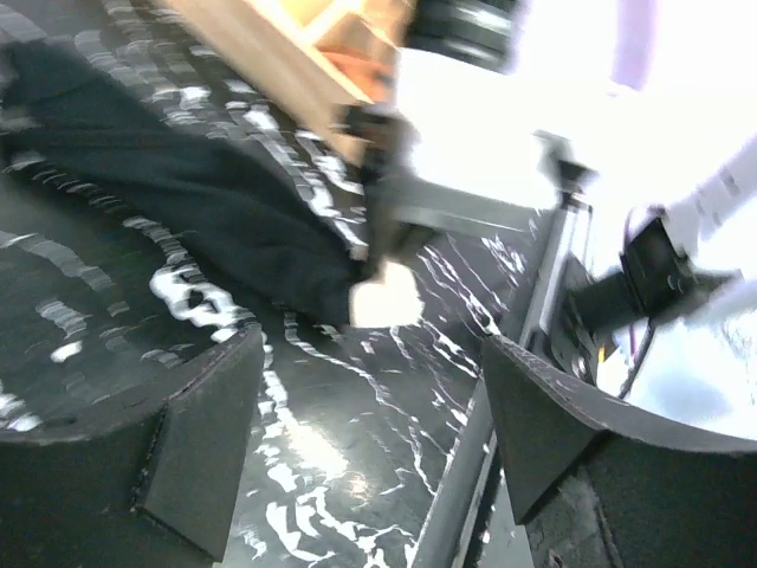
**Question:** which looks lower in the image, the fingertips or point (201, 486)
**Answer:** point (201, 486)

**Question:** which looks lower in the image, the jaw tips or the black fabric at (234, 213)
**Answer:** the jaw tips

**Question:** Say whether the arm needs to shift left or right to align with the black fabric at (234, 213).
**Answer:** left

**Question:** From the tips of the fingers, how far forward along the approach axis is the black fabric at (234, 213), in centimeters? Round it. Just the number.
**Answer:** 12

